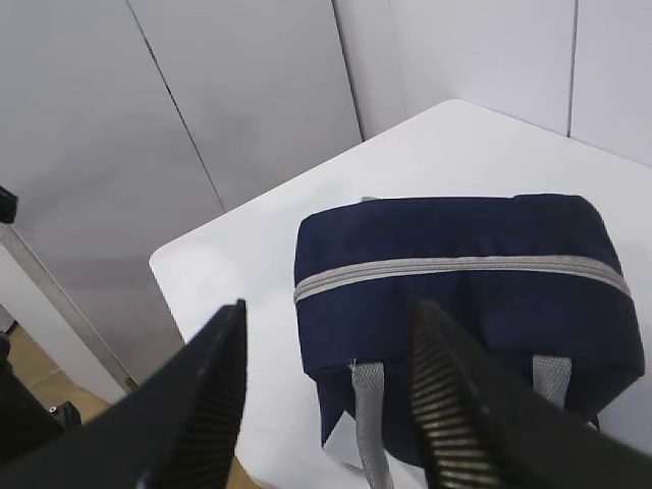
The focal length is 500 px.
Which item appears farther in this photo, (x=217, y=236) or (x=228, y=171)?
(x=228, y=171)

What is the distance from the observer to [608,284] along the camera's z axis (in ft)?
0.98

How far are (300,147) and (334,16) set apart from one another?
33.2cm

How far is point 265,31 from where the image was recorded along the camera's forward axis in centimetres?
113.2

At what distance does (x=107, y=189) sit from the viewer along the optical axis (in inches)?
44.82

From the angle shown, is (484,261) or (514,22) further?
(514,22)

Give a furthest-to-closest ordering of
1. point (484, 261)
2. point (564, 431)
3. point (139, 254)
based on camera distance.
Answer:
1. point (139, 254)
2. point (484, 261)
3. point (564, 431)

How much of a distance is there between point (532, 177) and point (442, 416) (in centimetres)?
67.6

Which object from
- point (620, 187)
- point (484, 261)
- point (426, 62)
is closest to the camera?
point (484, 261)

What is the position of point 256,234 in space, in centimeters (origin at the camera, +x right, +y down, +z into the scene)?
(-10.8, 1.3, 74.9)

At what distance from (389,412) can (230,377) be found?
235mm

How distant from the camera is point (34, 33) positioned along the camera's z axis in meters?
0.93

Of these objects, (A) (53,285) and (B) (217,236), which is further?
(A) (53,285)

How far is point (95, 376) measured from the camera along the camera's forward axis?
143.2 centimetres

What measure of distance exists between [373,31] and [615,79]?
22.91 inches

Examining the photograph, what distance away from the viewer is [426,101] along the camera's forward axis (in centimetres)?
105.0

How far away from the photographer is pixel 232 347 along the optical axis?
0.331 feet

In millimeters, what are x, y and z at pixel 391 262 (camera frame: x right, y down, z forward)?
(41, 24, 325)

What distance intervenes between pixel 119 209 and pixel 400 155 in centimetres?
70.1

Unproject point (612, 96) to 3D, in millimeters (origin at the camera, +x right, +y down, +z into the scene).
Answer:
(367, -167, 650)

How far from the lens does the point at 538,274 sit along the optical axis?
11.90 inches

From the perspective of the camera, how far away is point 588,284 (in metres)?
0.30

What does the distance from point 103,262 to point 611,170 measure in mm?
1082
